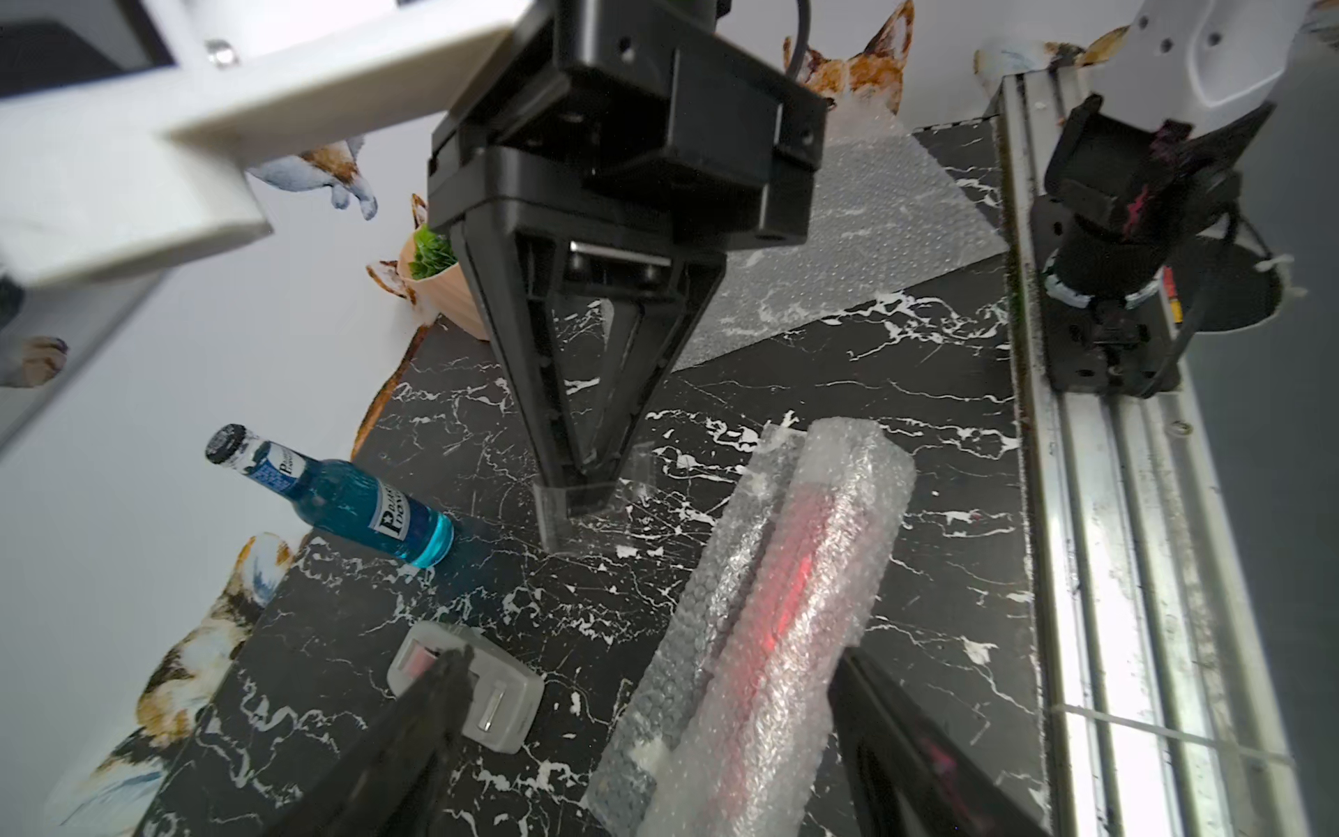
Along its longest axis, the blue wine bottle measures 0.211 m.
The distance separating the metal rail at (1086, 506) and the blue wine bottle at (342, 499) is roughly 0.543 m.
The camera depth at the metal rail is 0.314 m.
